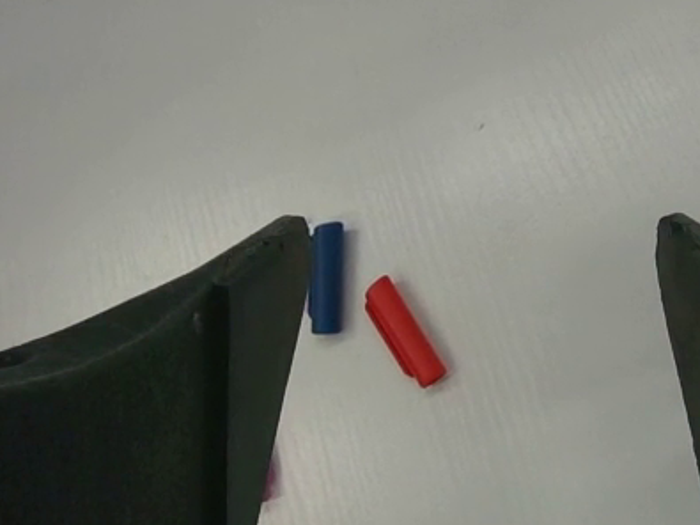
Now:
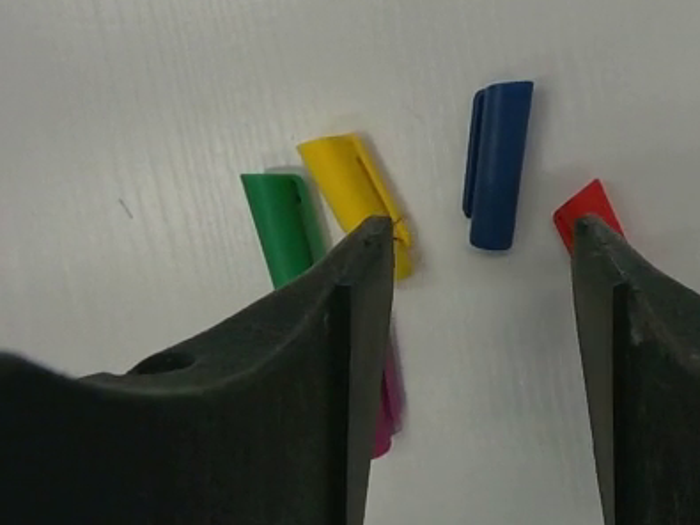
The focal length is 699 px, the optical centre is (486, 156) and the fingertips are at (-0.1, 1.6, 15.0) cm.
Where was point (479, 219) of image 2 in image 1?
[315, 310]
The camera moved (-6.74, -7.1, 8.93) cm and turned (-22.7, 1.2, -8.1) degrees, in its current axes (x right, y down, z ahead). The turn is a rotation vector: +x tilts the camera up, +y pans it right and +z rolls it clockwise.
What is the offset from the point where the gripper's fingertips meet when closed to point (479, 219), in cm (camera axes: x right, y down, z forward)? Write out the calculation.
Match in image 1: (315, 310)
Lens distortion: small
Without the rotation = (315, 310) rotated by (22.7, -1.2, 8.1) degrees = (299, 3)
Parallax in y = 3 - 219 = -216 px
Pixels from centre = 3 - 156 = -153 px
Depth = (focal length · move down - pixels from centre · move ahead) / parallax = (699 · (-7.1) - (-153) · 8.93) / (-216) = (-4962.9 - (-1366.29)) / (-216) = -3596.61 / (-216) = 16.7 cm
Right of the camera = (x - centre x) · depth / focal length = (479 - 486) · 16.7 / 699 = -0.2 cm
Down from the camera = (y - centre y) · depth / focal length = (219 - 156) · 16.7 / 699 = 1.5 cm
Offset = (right, down, depth) - fingertips = (-0.2, 1.5, 16.7) - (-0.1, 1.6, 15.0) = (-0.1, -0.1, 1.7) cm
Between the fingers? maybe
